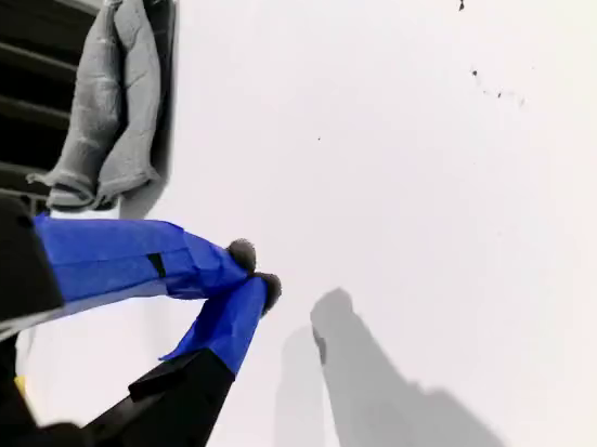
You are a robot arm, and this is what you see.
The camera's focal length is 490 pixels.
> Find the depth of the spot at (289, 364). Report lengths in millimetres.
164 millimetres
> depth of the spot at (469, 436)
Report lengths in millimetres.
105 millimetres
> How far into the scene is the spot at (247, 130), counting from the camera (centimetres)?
21.5 centimetres
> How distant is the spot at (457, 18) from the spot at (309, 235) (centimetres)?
7.8 centimetres
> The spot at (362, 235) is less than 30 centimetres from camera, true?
yep
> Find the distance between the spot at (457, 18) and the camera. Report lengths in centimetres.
12.6 centimetres
